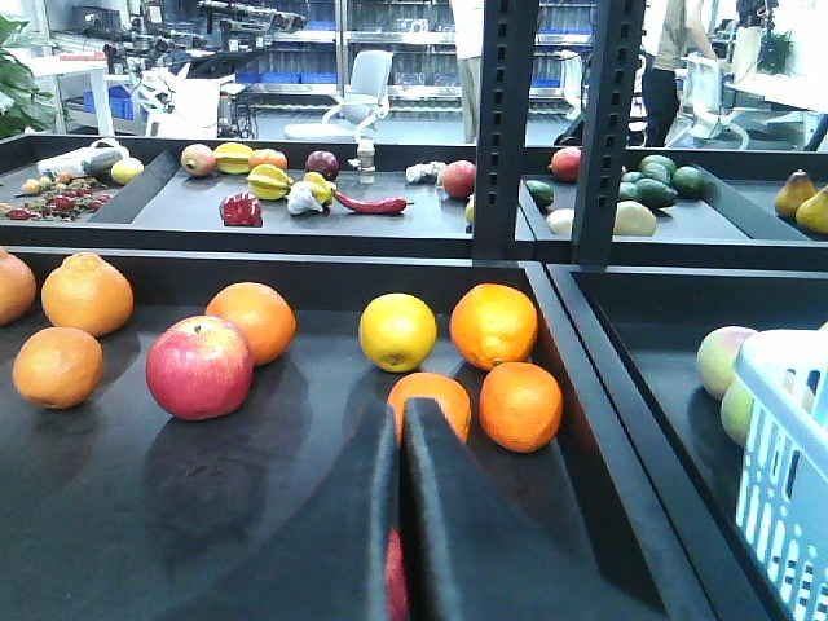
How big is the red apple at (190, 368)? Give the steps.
Actual size ≈ 9.2 cm
Edge pixels: (146, 368), (252, 368)
Apparent size = 252 - 146 = 106 px
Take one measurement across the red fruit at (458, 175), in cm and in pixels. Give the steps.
Actual size ≈ 7.6 cm
Edge pixels: (458, 161), (458, 197)
Apparent size = 197 - 161 = 36 px
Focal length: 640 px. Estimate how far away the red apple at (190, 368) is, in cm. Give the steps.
Distance from the camera = focal length × actual size / apparent size = 640 × 9.2 / 106 = 55.5 cm
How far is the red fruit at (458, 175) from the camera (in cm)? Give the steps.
Distance from the camera = focal length × actual size / apparent size = 640 × 7.6 / 36 = 135.1 cm
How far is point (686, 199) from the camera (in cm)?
138.2
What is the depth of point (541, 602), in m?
0.076
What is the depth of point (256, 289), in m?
0.692
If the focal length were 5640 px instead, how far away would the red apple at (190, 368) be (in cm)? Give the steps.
Distance from the camera = focal length × actual size / apparent size = 5640 × 9.2 / 106 = 489.5 cm
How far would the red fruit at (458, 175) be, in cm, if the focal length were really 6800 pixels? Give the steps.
Distance from the camera = focal length × actual size / apparent size = 6800 × 7.6 / 36 = 1435.6 cm
